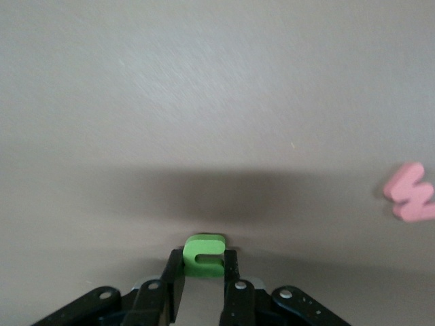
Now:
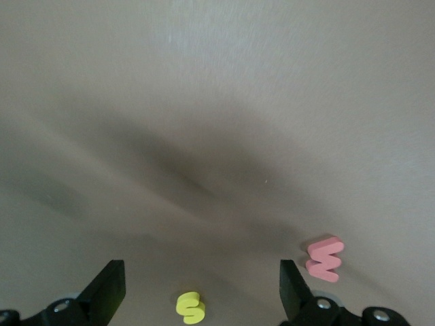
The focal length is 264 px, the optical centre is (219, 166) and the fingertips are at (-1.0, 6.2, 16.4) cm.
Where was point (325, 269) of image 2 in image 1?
[420, 205]
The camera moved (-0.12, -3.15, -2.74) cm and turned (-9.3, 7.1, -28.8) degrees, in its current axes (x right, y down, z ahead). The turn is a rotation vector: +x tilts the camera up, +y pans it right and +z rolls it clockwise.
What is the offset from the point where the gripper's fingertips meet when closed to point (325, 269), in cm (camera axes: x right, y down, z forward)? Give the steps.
Same point in image 1: (420, 205)
Lens distortion: small
Corrected for the turn = (420, 205) rotated by (9.3, -7.1, 28.8) degrees = (340, 237)
Parallax in y = 237 - 269 = -32 px
Pixels from centre = 237 - 166 = 71 px
Depth = (focal length * move down - pixels from centre * move ahead) / parallax = (264 * (-3.15) - 71 * (-2.74)) / (-32) = (-831.6 - (-194.54)) / (-32) = -637.06 / (-32) = 19.9 cm
Right of the camera = (x - centre x) * depth / focal length = (325 - 219) * 19.9 / 264 = 8.0 cm
Down from the camera = (y - centre y) * depth / focal length = (269 - 166) * 19.9 / 264 = 7.8 cm
From the fingertips = (right, down, depth) - fingertips = (8.0, 7.8, 19.9) - (-1.0, 6.2, 16.4) = (9.0, 1.6, 3.5) cm
Between the fingers? no
